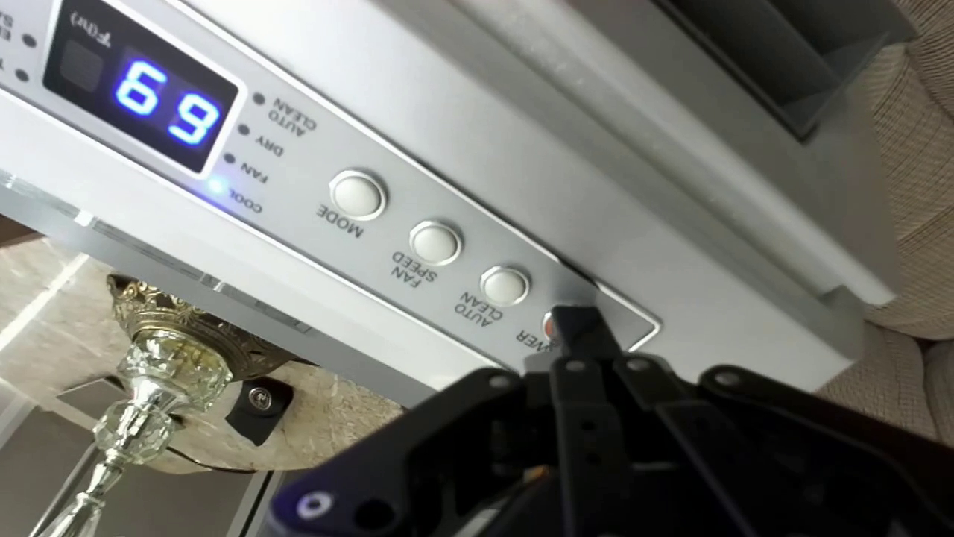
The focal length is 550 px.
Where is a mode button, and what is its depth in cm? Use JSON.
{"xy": [358, 195], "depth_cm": 15.6}
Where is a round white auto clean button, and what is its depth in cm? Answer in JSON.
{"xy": [504, 286], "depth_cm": 17.3}
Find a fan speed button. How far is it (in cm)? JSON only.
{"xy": [434, 245], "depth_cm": 16.5}
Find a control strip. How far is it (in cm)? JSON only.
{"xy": [298, 178], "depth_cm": 15.6}
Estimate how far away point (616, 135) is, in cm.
15.7
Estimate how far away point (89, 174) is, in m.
0.16
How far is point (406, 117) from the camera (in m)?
0.15
